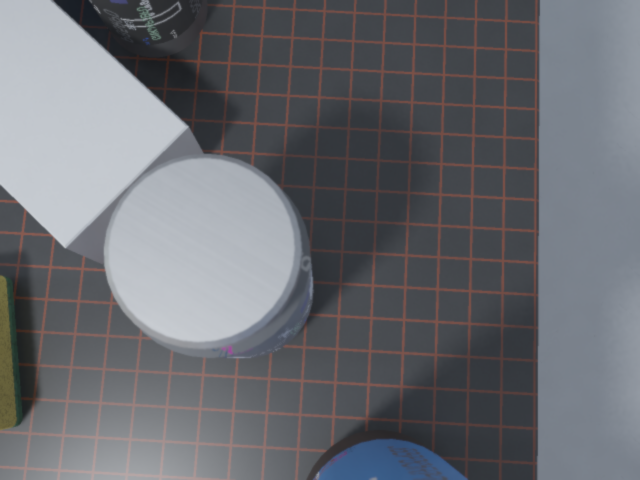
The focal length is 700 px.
measured depth of pixel 526,38 = 14.6 inches.
nearer of pixel 82,3 and the jar at pixel 210,258 = The jar at pixel 210,258.
depth at pixel 459,193 = 14.0 inches.
pixel 108,465 distance from lens = 13.1 inches.
pixel 202,188 distance to camera = 8.4 inches.
pixel 103,215 distance from viewpoint = 12.0 inches.
depth at pixel 78,340 = 13.5 inches.
Euclidean the jar at pixel 210,258–pixel 108,465 = 6.9 inches.
